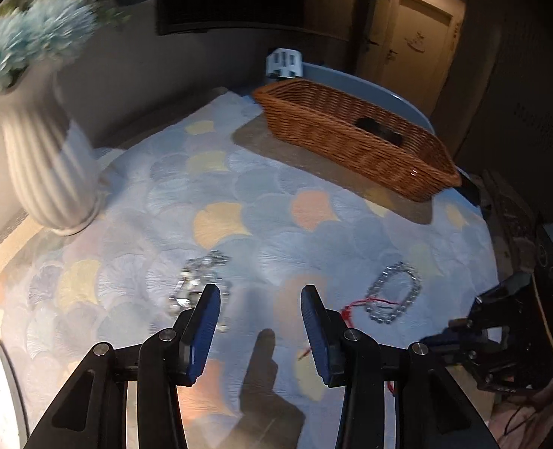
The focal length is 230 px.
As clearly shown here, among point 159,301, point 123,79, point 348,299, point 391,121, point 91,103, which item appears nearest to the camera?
point 159,301

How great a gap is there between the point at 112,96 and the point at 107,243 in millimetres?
212

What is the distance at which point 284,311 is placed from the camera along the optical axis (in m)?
0.164

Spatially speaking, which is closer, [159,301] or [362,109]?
[159,301]

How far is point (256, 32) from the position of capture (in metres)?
0.397

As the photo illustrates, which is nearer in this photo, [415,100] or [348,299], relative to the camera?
[348,299]

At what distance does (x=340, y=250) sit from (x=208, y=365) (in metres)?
0.147

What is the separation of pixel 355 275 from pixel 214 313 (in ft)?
0.432

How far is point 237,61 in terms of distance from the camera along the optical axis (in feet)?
1.341

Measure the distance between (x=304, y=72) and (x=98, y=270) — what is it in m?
0.539

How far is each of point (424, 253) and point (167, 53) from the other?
17.66 inches

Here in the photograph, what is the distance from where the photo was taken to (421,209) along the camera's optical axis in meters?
0.268

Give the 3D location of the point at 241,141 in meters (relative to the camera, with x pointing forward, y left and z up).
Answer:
(0.301, 0.046, 0.114)

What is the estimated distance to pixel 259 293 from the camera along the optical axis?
170 mm

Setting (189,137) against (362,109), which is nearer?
(189,137)

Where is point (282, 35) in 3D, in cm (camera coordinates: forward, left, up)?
(48.7, -2.7, 52.7)

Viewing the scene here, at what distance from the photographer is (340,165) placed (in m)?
0.297

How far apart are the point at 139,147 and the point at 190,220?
0.146m

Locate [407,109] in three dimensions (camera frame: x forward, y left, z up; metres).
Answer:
(0.401, -0.287, 0.250)

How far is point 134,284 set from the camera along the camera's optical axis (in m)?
0.155

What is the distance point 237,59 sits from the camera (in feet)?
1.333

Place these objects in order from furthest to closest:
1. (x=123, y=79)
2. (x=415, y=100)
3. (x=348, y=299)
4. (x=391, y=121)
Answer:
(x=415, y=100) > (x=391, y=121) > (x=123, y=79) > (x=348, y=299)

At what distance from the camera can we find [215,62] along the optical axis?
36.0 cm
